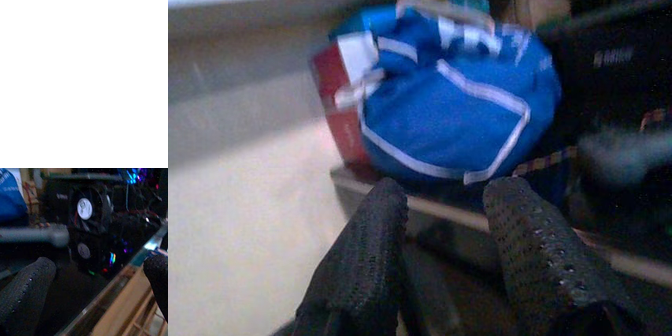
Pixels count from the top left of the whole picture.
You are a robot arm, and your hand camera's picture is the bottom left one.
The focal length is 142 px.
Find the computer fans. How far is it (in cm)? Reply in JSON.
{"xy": [84, 208], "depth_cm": 38.5}
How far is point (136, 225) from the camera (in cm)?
47.9
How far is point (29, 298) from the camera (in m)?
0.065
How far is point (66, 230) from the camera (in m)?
0.292
